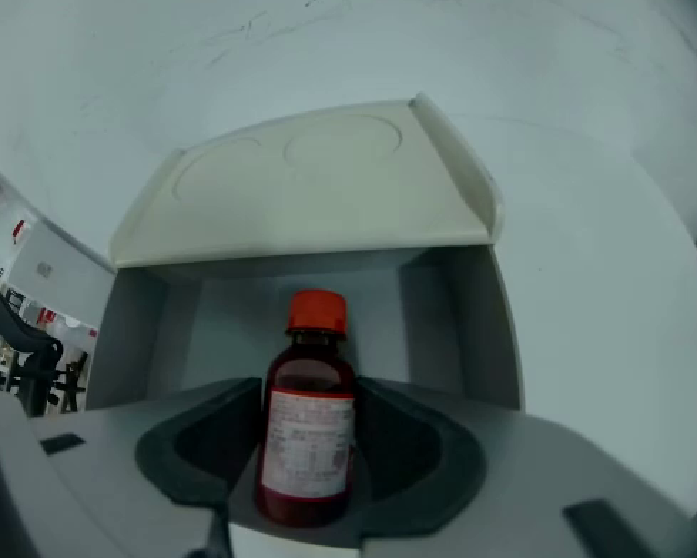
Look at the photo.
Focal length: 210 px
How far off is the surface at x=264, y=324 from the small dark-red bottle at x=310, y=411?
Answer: 7.8 cm.
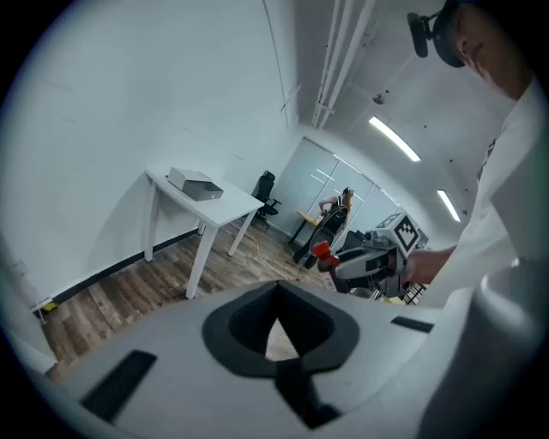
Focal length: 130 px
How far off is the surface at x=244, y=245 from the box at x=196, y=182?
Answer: 135.7 cm.
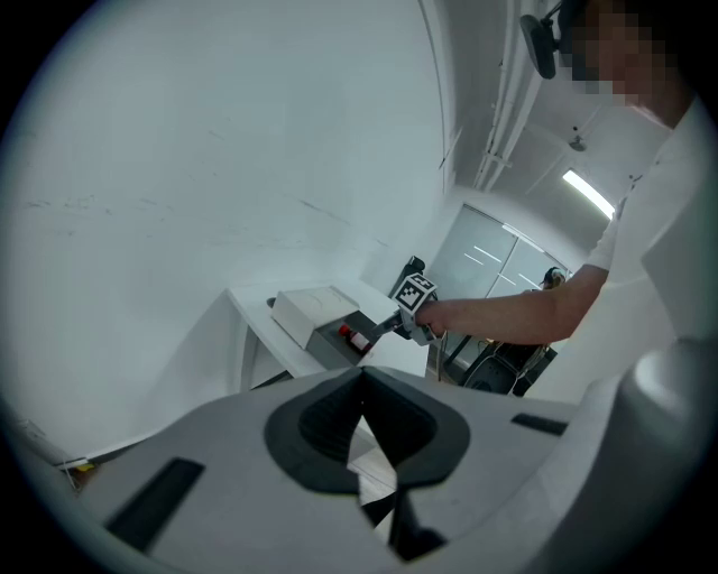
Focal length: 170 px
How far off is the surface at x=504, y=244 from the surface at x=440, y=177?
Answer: 157.1 cm.
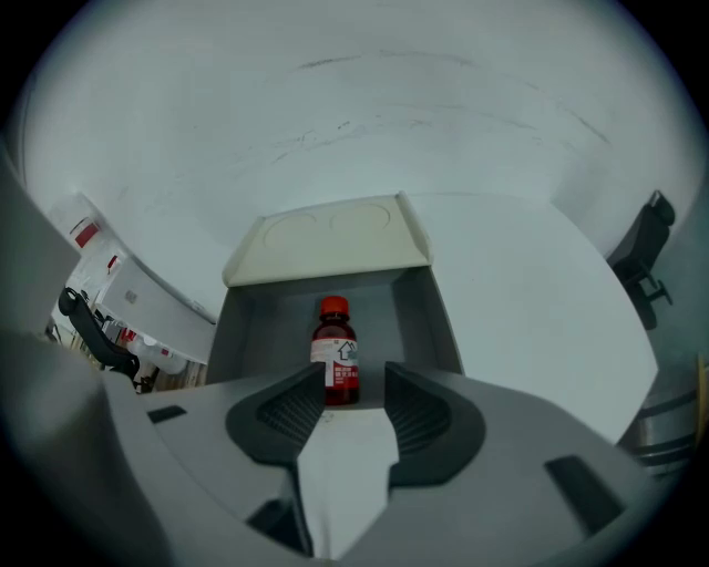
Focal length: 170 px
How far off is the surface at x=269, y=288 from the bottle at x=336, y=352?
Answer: 13.5 cm.
